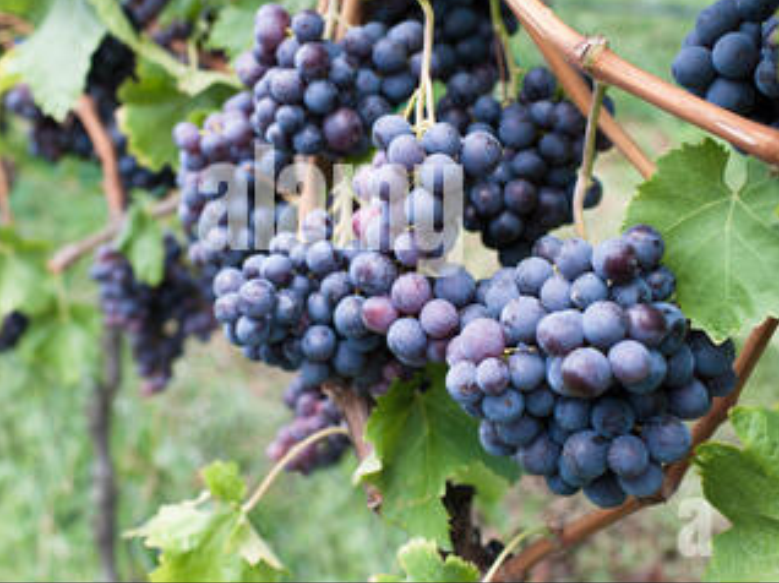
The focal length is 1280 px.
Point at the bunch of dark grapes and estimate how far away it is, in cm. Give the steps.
Location: (586, 366)
Edges: (488, 280), (684, 454)
Size in pixels = √((684 − 488)² + (454 − 280)²) = 262 px
Actual size ≈ 10.2 cm
Depth = focal length × actual size ÷ size in pixels = 1280 × 10.2 ÷ 262 = 49.8 cm
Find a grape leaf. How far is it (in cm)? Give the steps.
Location: (723, 236)
Edges: (674, 150), (772, 314)
Size in pixels = √((772 − 674)² + (314 − 150)²) = 191 px
Actual size ≈ 7.7 cm
Depth = focal length × actual size ÷ size in pixels = 1280 × 7.7 ÷ 191 = 51.6 cm
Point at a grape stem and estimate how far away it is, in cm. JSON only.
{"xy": [429, 15], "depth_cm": 57.1}
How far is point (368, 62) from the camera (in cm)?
62.6
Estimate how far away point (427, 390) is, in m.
0.624
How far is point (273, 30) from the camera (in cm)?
62.2
